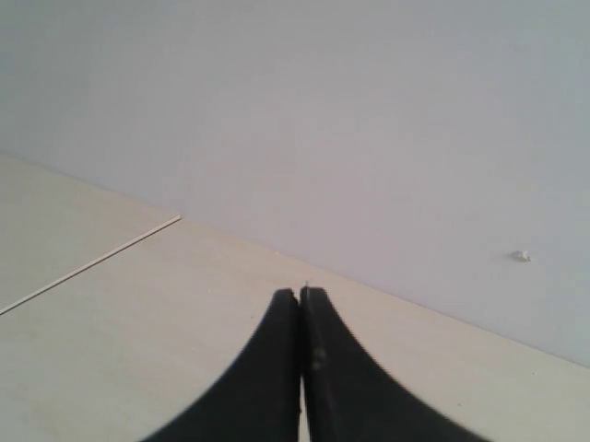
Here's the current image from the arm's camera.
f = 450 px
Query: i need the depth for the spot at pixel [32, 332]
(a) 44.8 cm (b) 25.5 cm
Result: a
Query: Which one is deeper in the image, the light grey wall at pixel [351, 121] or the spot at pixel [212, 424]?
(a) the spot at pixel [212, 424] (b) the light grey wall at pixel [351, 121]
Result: b
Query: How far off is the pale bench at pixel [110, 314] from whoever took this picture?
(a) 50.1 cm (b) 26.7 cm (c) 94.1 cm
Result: a
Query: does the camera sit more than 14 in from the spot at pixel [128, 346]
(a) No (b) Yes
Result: b
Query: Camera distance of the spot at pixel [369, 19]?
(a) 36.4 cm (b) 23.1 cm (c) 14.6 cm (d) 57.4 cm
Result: d
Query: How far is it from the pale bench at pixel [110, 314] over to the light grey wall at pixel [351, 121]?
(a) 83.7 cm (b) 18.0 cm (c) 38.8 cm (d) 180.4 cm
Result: c
